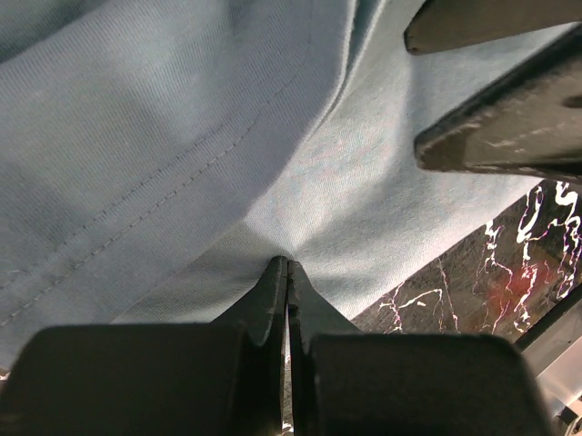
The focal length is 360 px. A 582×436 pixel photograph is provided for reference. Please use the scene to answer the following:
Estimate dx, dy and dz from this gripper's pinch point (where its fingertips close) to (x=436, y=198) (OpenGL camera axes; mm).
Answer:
(64, 29, -2)

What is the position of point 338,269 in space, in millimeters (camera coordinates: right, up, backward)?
(20, -21, -156)

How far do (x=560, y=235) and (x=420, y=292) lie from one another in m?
0.159

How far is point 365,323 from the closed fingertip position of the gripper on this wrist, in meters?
0.091

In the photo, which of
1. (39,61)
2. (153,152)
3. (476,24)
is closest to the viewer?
(39,61)

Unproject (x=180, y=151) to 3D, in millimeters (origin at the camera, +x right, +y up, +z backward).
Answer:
(-32, 20, -101)

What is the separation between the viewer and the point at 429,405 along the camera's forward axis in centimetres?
3.0

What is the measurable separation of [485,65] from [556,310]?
0.377m

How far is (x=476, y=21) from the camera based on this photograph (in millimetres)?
117

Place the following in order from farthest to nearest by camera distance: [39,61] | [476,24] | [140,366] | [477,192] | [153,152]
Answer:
[477,192] > [476,24] > [153,152] > [39,61] > [140,366]

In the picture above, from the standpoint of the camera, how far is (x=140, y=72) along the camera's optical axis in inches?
3.35

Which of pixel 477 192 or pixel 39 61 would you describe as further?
pixel 477 192

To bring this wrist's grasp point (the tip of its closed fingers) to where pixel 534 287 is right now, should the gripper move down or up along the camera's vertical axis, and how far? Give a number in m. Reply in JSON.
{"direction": "down", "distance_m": 0.042}

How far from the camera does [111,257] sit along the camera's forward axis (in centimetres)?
10.5

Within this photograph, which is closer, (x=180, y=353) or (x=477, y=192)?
(x=180, y=353)

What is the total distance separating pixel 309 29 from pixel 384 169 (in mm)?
62

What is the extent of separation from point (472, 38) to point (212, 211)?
0.351 feet

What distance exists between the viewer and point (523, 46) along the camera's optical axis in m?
0.147

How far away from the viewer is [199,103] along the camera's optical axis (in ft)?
0.318

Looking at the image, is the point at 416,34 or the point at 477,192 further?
the point at 477,192

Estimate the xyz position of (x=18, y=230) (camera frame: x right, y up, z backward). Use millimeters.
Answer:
(-72, -2, -92)

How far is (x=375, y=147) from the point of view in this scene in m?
0.133

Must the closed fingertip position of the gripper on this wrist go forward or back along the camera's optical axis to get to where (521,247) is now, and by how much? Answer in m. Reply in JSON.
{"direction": "forward", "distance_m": 0.119}

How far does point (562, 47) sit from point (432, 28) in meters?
0.063

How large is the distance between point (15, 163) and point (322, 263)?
110 mm

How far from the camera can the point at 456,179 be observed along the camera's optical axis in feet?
0.494

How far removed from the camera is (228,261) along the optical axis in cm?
12.8
